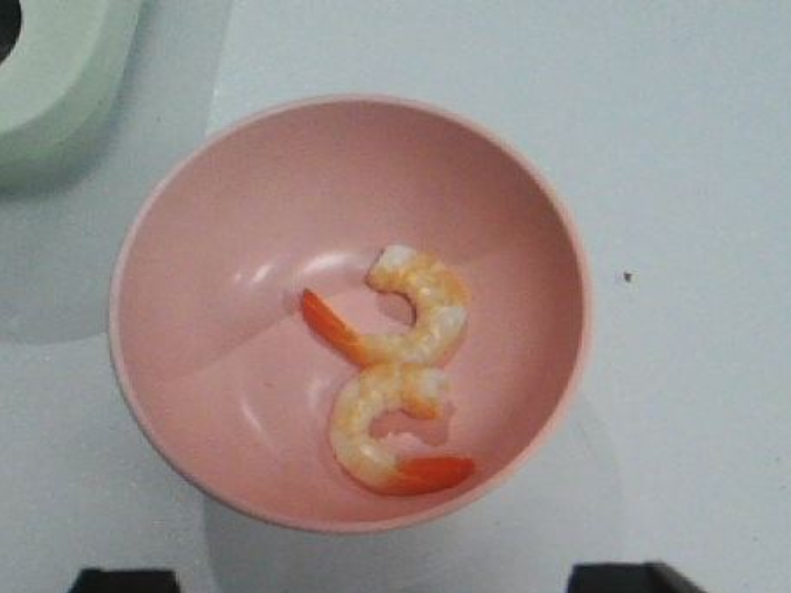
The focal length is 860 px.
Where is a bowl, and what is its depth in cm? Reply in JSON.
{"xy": [293, 199], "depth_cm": 28.1}
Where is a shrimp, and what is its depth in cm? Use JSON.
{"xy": [385, 388], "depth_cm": 27.5}
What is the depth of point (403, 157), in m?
0.27
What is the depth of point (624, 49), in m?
0.34
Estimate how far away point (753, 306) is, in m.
0.30
